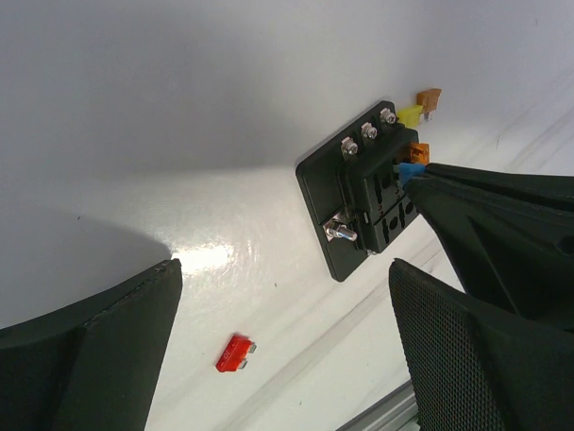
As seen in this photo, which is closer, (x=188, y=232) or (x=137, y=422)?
(x=137, y=422)

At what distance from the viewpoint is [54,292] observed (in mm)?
125

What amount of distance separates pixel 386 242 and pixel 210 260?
4.01 inches

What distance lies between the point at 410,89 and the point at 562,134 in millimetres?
295

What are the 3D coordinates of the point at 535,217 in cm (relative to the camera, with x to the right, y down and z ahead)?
(8.8, 0.1, 13.0)

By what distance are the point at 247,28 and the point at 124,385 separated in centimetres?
12.4

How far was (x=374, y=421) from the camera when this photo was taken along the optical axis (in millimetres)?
339

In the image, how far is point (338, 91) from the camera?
172mm

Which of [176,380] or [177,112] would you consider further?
[176,380]

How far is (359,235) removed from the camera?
0.207m

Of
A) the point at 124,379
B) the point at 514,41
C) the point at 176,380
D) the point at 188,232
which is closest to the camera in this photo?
the point at 124,379

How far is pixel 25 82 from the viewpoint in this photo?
101 mm

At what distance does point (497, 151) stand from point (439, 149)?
93 mm

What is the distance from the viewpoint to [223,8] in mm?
127

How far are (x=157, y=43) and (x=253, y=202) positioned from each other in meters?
0.073

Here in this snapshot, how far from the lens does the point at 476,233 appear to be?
0.512 feet

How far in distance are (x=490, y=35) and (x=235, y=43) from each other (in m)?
0.190

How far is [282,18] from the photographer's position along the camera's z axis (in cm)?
14.2

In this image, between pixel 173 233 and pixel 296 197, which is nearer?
pixel 173 233

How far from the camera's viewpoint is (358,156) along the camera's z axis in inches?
7.25

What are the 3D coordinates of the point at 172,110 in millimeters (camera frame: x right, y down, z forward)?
(-40, -37, 128)

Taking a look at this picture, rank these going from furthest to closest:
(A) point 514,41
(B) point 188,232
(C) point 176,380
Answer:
(A) point 514,41
(C) point 176,380
(B) point 188,232

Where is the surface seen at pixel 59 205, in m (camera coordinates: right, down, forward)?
(-0.073, -0.003, 0.116)
